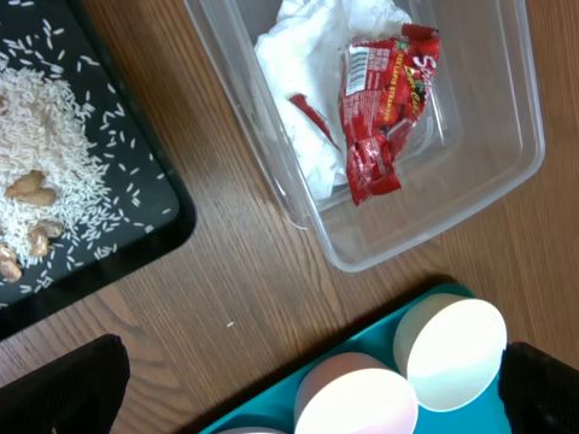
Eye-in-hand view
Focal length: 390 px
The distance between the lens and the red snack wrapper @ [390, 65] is 10.7 inches.
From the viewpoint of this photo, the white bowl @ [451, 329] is 14.4 inches away.
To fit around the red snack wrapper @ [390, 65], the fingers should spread 2.4 inches.
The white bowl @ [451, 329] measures 4.5 inches across.
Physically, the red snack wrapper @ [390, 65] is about 4.6 inches in length.
